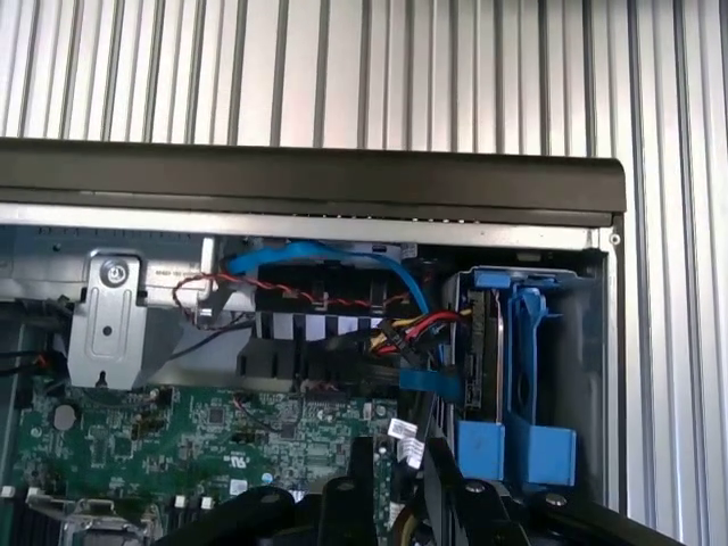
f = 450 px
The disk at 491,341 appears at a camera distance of 22.4 centimeters.
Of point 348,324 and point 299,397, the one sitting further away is point 299,397.
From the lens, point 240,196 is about 21.8 centimeters away.
